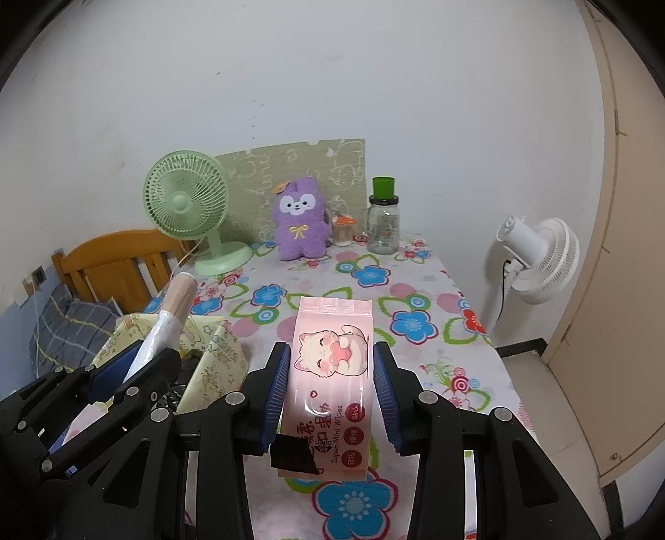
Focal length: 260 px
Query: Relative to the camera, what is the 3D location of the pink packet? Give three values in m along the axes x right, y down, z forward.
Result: -0.001, 0.050, 0.104
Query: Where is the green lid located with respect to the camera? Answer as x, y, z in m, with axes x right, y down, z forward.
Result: 0.123, -0.227, 0.541
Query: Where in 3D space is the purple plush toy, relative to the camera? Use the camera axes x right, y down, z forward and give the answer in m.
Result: -0.077, -0.186, 0.611
